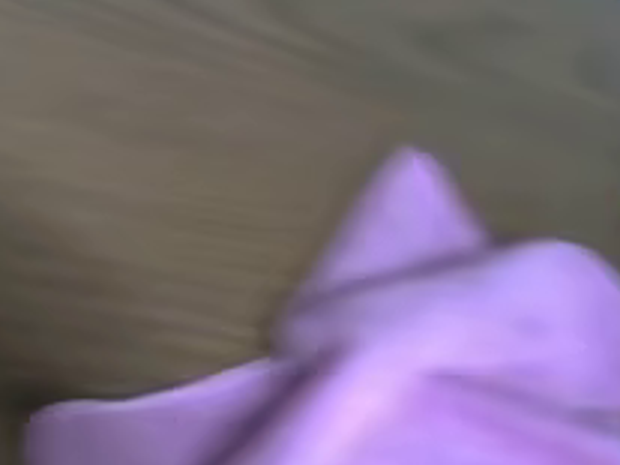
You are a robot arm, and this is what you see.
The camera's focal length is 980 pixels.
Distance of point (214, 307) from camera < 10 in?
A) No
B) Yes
A
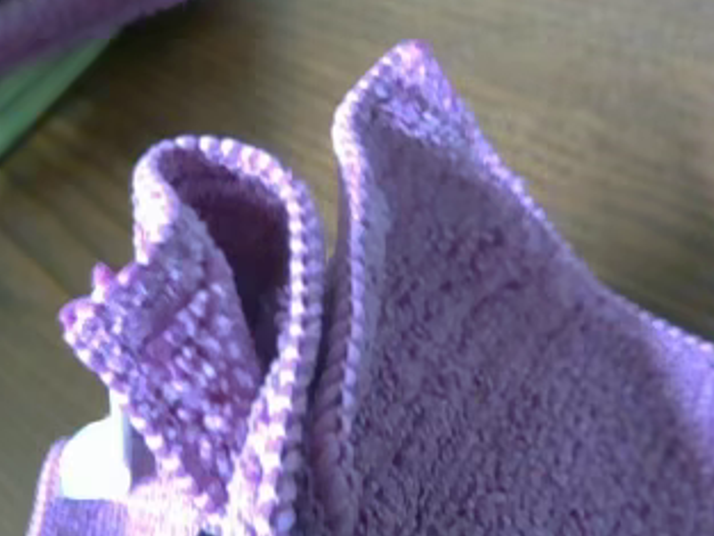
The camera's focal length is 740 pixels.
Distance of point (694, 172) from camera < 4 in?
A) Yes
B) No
B
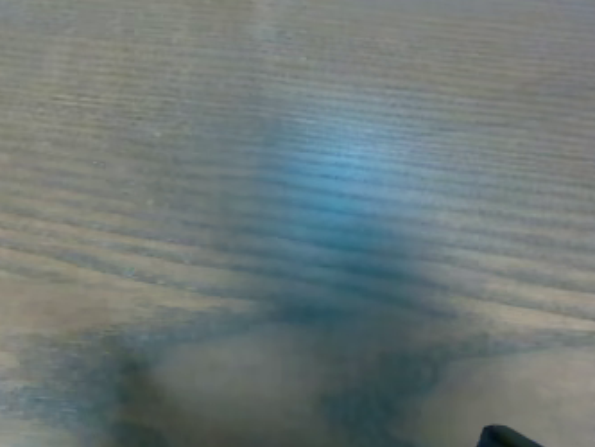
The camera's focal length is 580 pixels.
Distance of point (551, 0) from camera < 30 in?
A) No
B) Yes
B
